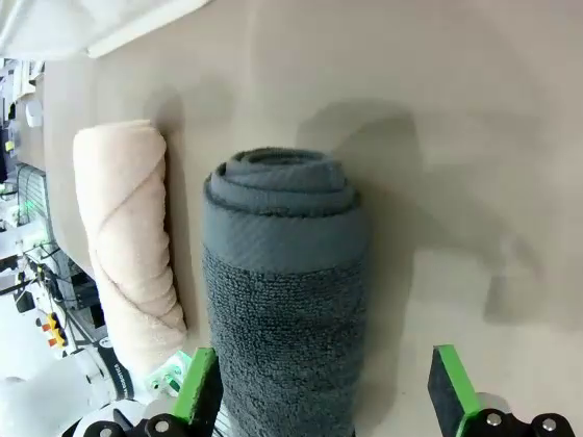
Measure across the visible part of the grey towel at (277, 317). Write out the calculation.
Actual span ~ 7.4 cm
Edge pixels: (209, 317), (366, 317)
Apparent span = 366 - 209 = 157 px
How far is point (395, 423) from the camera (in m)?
0.221
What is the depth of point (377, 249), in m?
0.196
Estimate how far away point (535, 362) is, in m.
0.159
